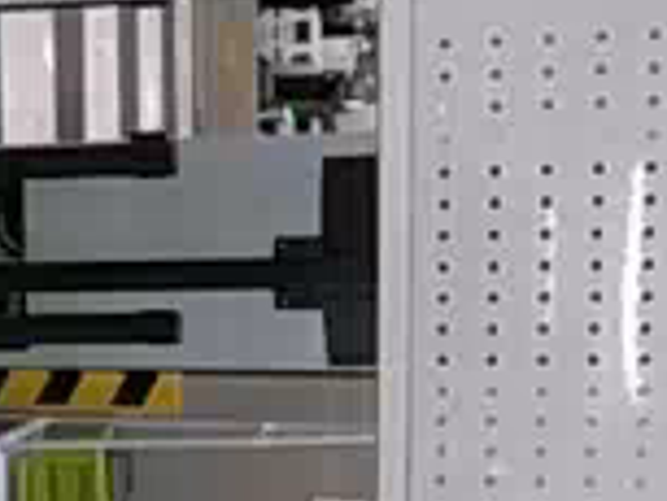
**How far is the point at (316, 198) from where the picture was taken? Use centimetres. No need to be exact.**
The distance from the camera to the point at (316, 198) is 217 cm.

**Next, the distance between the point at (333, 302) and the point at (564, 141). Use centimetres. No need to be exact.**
As the crow flies, the point at (333, 302) to the point at (564, 141) is 98 cm.

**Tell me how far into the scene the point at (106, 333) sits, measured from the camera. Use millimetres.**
Seen from the camera, the point at (106, 333) lies at a depth of 1718 mm.

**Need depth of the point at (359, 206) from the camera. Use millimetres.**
Measured from the camera, the point at (359, 206) is 1486 mm away.

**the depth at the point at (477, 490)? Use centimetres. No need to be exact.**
From where the picture was taken, the point at (477, 490) is about 50 cm away.

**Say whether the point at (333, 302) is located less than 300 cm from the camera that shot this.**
yes

